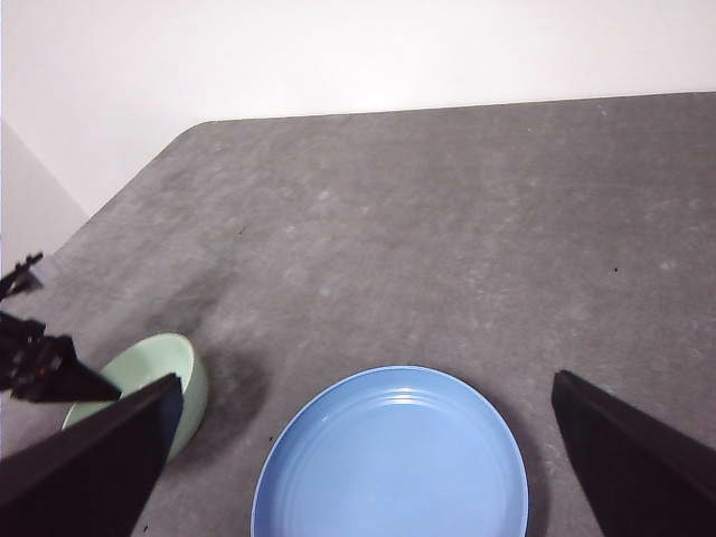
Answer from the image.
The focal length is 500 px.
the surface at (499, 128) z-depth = 67.4 centimeters.
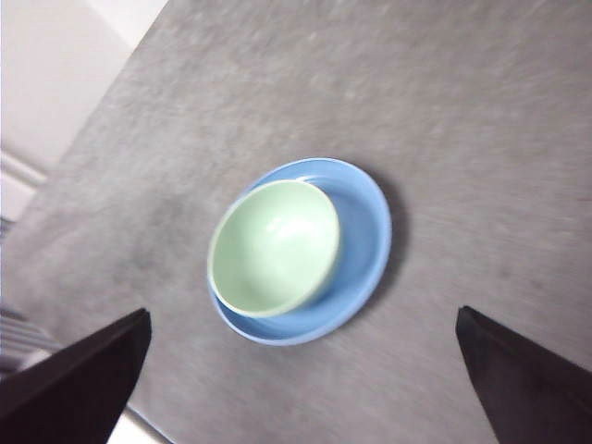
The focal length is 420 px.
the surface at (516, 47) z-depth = 43.0 centimeters.
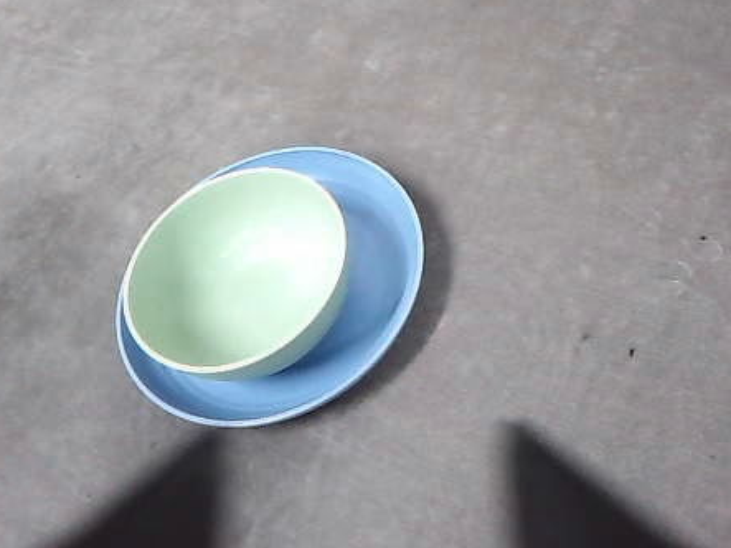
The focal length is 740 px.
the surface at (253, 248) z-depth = 48.2 centimeters.
